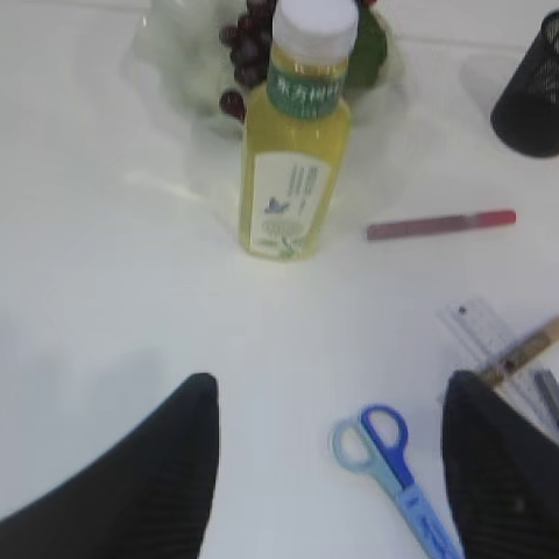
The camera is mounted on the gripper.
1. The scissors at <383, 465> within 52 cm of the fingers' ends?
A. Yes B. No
A. Yes
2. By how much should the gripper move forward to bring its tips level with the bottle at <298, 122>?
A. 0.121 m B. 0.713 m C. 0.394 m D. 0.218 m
D. 0.218 m
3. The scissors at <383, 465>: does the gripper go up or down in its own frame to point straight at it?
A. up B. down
B. down
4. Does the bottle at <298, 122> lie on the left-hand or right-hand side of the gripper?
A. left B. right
A. left
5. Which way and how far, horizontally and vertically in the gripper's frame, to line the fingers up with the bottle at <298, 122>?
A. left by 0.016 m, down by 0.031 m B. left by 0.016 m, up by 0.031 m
B. left by 0.016 m, up by 0.031 m
